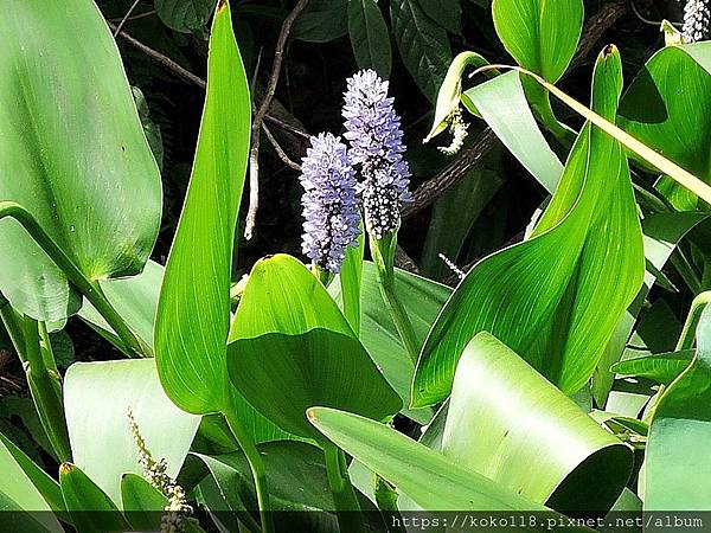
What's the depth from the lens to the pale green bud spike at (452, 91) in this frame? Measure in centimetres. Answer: 92.7
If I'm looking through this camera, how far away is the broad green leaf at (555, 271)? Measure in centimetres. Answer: 81.2
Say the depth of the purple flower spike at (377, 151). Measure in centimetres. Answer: 83.7
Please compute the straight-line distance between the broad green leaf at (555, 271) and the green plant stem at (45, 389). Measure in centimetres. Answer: 30.7
